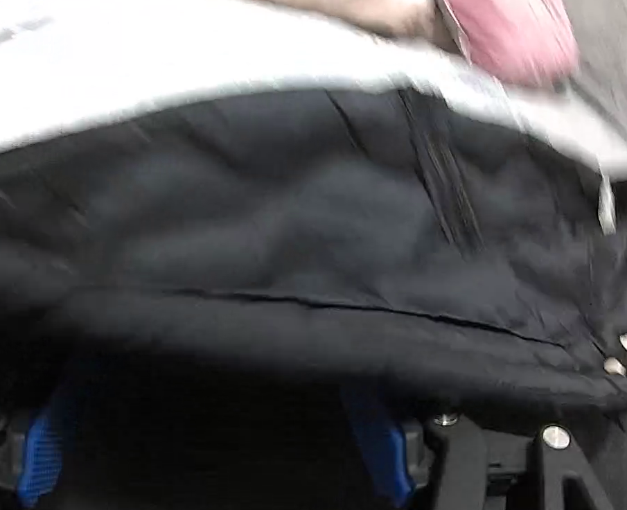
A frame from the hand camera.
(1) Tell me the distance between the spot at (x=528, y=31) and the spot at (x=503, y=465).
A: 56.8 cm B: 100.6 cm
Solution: B
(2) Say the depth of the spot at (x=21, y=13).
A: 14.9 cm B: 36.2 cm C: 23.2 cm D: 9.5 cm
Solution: B
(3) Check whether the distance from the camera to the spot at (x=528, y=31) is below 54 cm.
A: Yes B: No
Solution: B
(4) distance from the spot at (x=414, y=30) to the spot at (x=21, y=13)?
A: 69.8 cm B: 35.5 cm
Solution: A
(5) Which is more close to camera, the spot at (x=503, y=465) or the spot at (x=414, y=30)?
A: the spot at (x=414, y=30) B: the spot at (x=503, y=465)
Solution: B
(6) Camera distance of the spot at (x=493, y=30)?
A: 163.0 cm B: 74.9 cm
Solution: B
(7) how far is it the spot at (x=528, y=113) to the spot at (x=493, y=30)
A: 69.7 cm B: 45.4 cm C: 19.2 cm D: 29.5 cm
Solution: C
